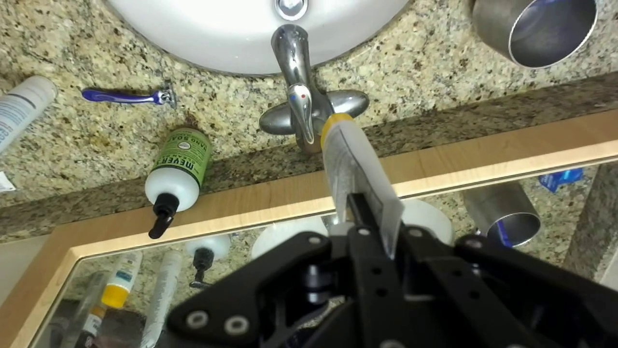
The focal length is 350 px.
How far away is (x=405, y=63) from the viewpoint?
47.7 centimetres

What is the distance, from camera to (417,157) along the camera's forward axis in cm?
45.9

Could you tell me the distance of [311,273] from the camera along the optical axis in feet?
0.388

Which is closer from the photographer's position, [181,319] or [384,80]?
[181,319]

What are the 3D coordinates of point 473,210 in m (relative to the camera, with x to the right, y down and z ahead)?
(0.273, 0.058, 0.586)

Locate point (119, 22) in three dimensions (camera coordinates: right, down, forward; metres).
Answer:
(-0.234, -0.188, 0.437)

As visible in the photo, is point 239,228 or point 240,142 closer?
point 239,228

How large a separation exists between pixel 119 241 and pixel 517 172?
519 mm

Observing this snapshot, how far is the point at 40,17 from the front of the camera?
43.0cm

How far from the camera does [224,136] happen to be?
54.5cm

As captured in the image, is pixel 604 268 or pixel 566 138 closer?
pixel 566 138

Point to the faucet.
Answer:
(301, 94)

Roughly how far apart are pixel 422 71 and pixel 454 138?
10.2 centimetres

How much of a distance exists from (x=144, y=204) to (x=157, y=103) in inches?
6.07

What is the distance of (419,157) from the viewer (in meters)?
0.458

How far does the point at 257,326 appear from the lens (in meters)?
0.090

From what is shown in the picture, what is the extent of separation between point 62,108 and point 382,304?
0.579m

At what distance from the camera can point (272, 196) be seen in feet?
1.550
